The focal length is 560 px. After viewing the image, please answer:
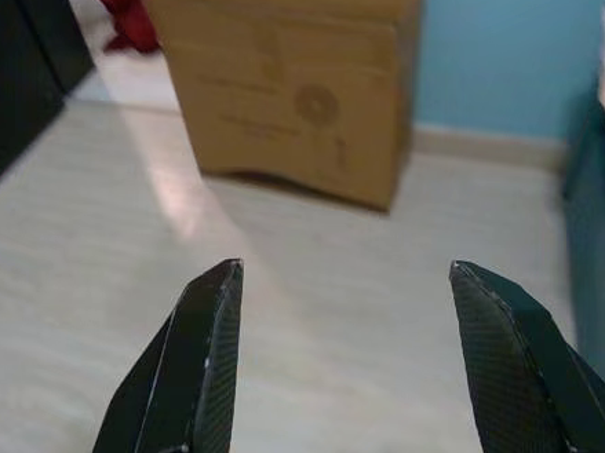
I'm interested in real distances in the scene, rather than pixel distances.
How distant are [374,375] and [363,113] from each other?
0.387 meters

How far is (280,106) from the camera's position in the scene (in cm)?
91.3

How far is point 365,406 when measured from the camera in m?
0.792

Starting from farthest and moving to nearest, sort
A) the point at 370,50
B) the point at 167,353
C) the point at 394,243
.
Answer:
the point at 394,243 > the point at 370,50 > the point at 167,353

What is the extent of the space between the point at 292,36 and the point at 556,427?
80.3 centimetres

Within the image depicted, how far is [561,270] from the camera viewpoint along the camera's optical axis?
0.909m

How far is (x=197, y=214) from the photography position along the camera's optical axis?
1059mm

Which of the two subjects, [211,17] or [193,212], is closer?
[211,17]

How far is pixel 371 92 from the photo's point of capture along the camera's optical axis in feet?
2.742

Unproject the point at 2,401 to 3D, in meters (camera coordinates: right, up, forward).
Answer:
(-0.442, -0.258, 0.844)

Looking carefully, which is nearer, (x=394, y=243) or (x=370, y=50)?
(x=370, y=50)

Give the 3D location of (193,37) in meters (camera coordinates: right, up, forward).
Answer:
(-0.170, 0.291, 0.876)

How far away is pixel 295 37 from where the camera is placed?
81.6cm

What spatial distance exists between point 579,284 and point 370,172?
14.15 inches

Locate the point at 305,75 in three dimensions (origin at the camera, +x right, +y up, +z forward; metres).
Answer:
(0.003, 0.226, 0.852)

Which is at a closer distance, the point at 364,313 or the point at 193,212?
the point at 364,313

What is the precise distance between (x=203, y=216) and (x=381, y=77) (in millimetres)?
427

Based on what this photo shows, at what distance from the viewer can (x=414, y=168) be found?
1095mm

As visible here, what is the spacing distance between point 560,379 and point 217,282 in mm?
54

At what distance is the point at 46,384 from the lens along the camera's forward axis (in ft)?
2.799

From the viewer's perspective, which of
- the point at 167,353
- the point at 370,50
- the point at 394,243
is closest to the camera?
the point at 167,353

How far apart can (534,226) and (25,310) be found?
0.865 m

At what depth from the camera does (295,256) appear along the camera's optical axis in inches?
38.19
